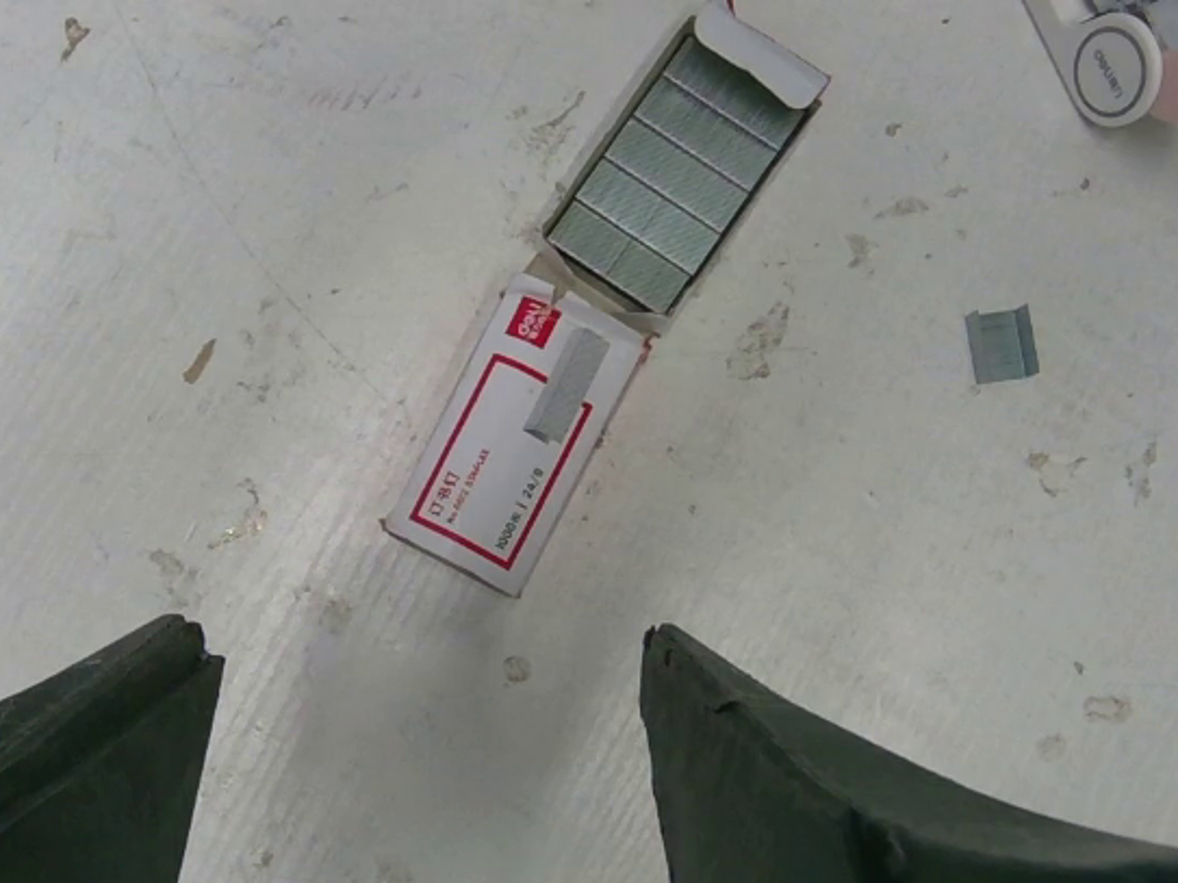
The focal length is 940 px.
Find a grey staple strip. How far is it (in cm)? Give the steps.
Location: (582, 356)
Endpoints: (541, 440), (593, 332)
Apparent size = sqrt((593 - 541)^2 + (440 - 332)^2) = 120 px
Physical size: about 2.7 cm
Distance = focal length * physical size / apparent size = 940 * 2.7 / 120 = 21.1 cm
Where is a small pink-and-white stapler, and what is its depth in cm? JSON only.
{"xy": [1170, 59], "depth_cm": 21.3}
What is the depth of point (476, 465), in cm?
21.0
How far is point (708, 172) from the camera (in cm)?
23.0
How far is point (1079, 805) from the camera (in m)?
0.226
